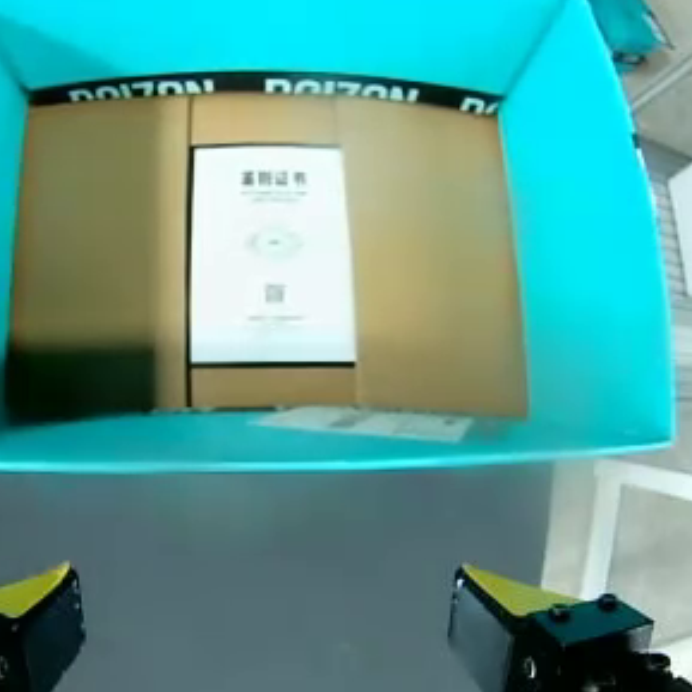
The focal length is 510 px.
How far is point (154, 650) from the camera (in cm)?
35.0
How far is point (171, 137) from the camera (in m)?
0.340
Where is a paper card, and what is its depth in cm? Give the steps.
Location: (274, 255)
Endpoints: (190, 256), (350, 256)
Size in the image = 350 - 190 = 160 px
Actual size ≈ 11.3 cm
Depth = focal length × actual size / size in the image = 510 × 11.3 / 160 = 36.0 cm
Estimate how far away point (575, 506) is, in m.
1.089
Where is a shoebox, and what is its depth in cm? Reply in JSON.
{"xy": [243, 13], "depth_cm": 25.2}
